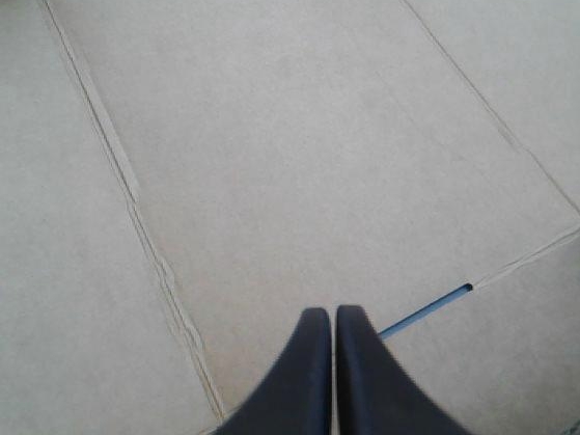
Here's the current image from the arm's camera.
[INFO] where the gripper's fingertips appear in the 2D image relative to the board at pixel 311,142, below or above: below
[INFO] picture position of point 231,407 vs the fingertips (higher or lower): lower
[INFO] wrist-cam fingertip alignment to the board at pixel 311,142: left by 0.8 cm / up by 1.2 cm
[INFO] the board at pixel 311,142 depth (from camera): 25.8 cm
